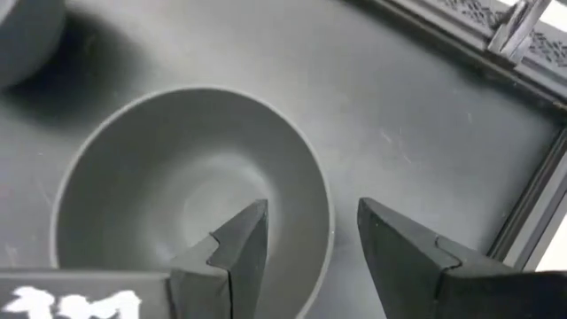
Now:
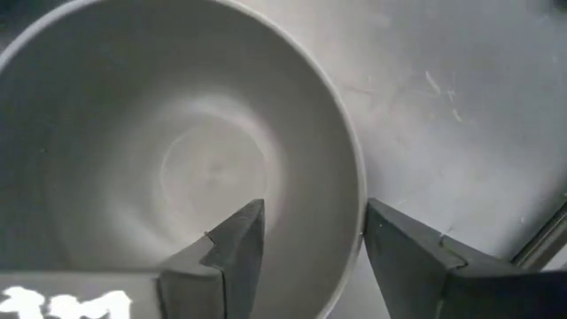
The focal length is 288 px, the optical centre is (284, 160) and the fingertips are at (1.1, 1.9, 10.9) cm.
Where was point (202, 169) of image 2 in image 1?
[216, 208]
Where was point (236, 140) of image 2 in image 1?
[242, 185]
